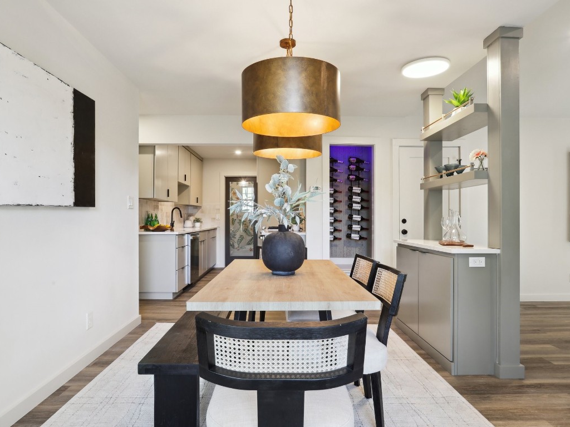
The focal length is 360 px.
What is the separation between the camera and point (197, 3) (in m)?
2.22

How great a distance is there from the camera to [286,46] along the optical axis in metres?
2.02

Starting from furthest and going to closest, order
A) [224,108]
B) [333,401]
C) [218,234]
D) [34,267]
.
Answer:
[218,234] → [224,108] → [34,267] → [333,401]

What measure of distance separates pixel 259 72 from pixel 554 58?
9.54ft

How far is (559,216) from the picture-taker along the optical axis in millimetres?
4738

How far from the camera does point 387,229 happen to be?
4.85 m

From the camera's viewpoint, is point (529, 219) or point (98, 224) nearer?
point (98, 224)

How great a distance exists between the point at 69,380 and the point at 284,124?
2213mm

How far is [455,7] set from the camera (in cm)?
229

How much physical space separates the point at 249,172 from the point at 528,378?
615 centimetres

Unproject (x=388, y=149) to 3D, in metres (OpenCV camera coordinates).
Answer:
(1.40, -0.87, 4.89)

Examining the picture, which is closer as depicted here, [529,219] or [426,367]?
[426,367]

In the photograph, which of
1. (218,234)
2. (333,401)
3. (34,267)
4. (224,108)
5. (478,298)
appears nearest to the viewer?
(333,401)

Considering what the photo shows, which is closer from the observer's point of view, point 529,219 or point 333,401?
point 333,401

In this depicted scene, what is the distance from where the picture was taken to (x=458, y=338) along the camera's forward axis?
251cm

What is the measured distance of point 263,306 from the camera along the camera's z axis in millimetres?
1449

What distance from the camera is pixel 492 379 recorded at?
2455mm

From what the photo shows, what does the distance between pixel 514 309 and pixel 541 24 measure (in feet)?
6.72

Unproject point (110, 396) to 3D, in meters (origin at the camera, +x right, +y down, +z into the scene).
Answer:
(-1.06, 1.11, 2.17)

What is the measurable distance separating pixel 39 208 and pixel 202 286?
3644 millimetres

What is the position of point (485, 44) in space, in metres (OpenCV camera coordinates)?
(1.49, -1.25, 2.67)

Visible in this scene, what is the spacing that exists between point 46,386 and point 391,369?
2.25m

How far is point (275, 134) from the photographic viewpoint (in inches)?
88.3
